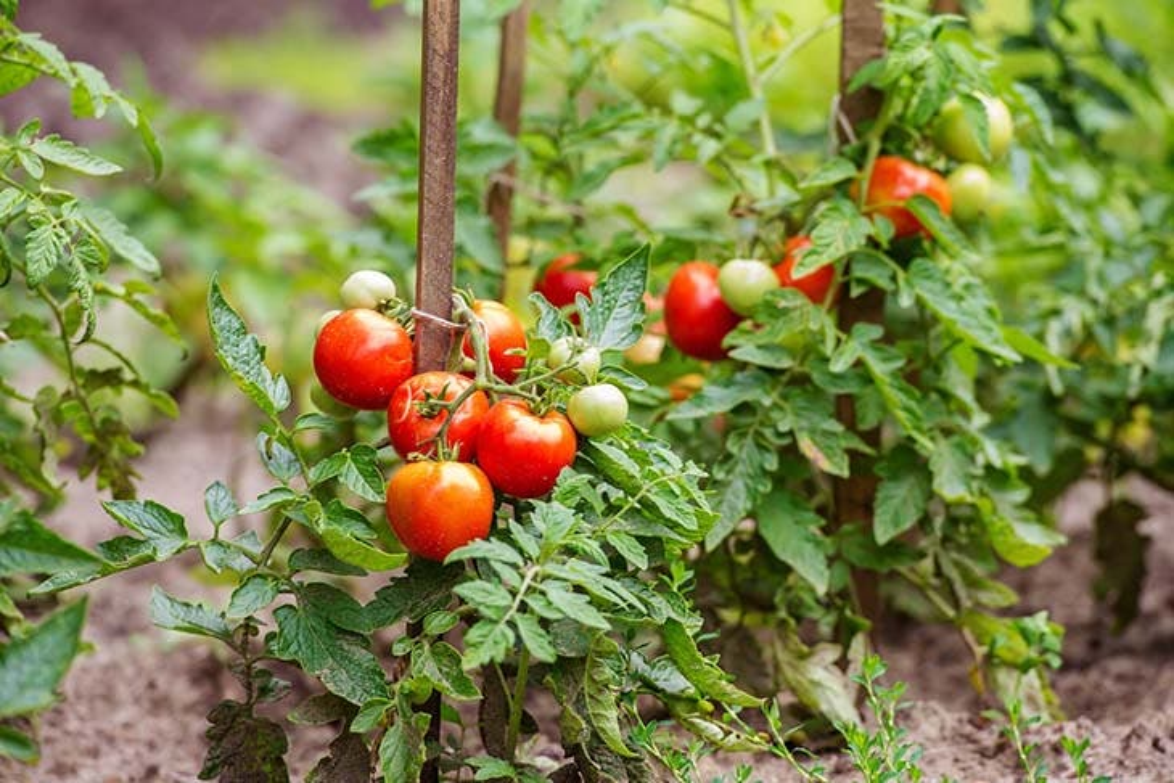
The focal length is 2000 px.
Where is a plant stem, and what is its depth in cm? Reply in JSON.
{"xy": [518, 701], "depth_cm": 125.4}
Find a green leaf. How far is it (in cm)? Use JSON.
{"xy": [243, 356], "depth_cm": 123.5}
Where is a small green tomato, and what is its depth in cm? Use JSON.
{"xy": [967, 134], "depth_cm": 148.8}
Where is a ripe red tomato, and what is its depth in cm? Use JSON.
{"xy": [439, 507], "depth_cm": 119.6}
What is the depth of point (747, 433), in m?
1.433
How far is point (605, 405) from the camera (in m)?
1.218
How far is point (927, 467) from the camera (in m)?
1.499
